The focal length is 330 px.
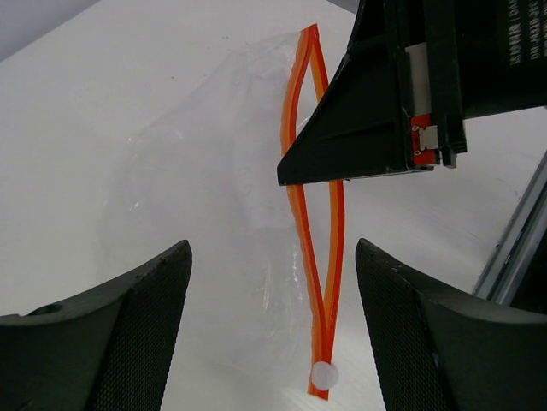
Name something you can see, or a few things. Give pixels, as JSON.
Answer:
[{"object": "clear zip-top bag", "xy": [214, 197]}]

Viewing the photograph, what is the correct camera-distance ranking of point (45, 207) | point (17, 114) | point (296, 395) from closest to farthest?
1. point (296, 395)
2. point (45, 207)
3. point (17, 114)

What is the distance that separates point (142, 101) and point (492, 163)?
18.48 inches

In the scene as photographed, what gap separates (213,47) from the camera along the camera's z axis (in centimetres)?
50.2

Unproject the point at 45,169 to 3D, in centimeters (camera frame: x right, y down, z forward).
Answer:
(-28.4, -4.1, 41.1)

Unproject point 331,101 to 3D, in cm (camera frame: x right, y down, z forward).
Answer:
(2.9, -5.2, 17.0)

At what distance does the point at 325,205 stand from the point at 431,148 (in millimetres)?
263

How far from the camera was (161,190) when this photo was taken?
39.9 centimetres

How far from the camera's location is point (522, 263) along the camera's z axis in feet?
1.178

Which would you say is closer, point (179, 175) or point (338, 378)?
point (338, 378)

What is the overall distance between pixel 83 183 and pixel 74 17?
31.6cm

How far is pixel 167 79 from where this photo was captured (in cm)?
47.5

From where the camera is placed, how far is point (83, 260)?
361mm

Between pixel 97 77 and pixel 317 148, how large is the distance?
17.19 inches

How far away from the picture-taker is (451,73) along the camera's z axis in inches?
4.78

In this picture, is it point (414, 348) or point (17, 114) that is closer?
point (414, 348)

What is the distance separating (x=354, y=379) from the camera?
31.3 cm

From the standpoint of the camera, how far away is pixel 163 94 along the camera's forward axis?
46.3 centimetres
